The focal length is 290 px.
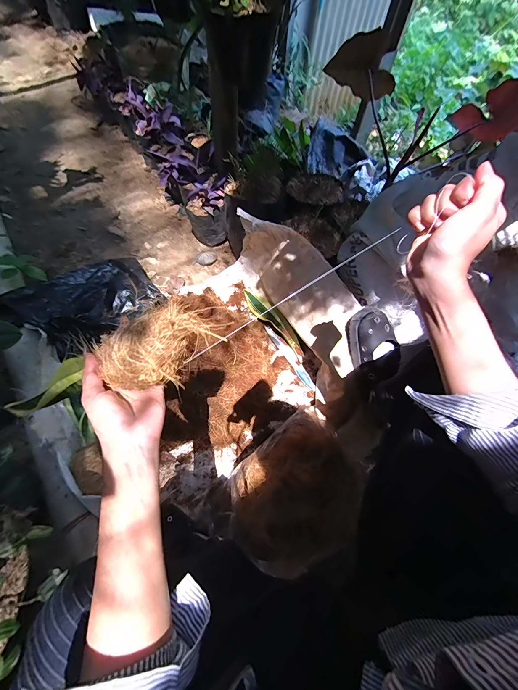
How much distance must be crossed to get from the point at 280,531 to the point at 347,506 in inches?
4.99

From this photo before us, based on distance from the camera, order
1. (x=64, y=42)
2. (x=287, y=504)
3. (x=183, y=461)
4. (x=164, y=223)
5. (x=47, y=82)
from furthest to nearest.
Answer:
(x=64, y=42) → (x=47, y=82) → (x=164, y=223) → (x=183, y=461) → (x=287, y=504)

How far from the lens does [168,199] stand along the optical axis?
1.119 meters

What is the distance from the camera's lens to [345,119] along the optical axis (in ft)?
3.901

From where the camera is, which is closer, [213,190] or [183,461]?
[183,461]

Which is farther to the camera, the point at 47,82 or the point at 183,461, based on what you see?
the point at 47,82

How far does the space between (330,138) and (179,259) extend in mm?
865

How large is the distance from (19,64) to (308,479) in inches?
101.87

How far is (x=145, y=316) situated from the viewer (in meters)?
0.250

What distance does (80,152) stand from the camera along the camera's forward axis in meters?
1.228

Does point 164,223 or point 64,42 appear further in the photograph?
point 64,42

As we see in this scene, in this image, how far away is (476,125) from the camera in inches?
34.15

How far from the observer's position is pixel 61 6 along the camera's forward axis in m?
1.664

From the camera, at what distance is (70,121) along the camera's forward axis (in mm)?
1346

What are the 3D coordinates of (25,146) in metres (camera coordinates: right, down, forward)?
(-0.997, -0.850, 1.225)

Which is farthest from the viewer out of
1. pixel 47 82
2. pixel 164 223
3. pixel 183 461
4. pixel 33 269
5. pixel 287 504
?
pixel 47 82

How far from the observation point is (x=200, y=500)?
643 mm

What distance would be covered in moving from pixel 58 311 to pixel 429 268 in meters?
0.837

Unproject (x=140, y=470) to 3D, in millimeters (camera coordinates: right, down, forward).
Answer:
(-103, 110, 250)

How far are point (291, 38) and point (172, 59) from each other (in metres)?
0.643

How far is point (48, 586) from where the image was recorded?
1.001 ft

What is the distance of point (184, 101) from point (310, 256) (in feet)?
3.211

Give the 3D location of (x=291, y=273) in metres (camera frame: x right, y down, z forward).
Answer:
(0.083, -0.184, 0.740)
